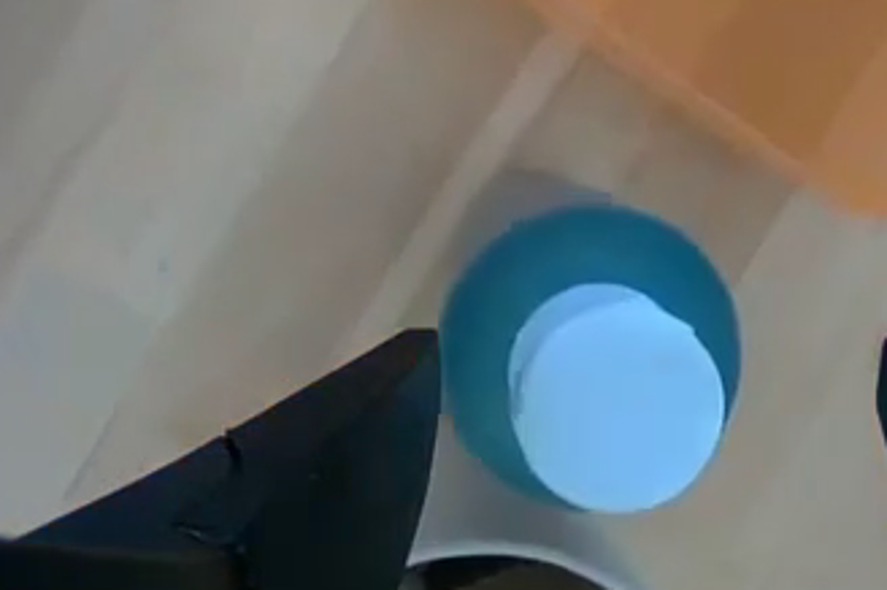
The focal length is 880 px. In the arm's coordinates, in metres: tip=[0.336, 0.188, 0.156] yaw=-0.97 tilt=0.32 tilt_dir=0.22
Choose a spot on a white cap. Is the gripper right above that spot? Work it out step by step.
White cap: at (612, 372)
Where the gripper would land: (654, 367)
Gap right in the picture ~ -0.005 m
Gap up in the picture ~ 0.000 m
Picture right, in the arm's axes = (cos(yaw), sin(yaw)) = (cos(-0.97), sin(-0.97)) = (0.565, -0.825)
Picture up, in the arm's axes = (-sin(yaw), cos(yaw)) = (0.825, 0.565)
Move = gap right * picture right + gap up * picture up = -0.005 * (0.565, -0.825) + 0.000 * (0.825, 0.565) = (-0.003, 0.004) m
Goal = tip + move = (0.336, 0.188) + (-0.003, 0.004) = (0.333, 0.192) m
Distance to move = sqrt((-0.003)**2 + 0.004**2) = 0.005 m
Lined up (within 0.02 m)? 0.005 < 0.02, so yes
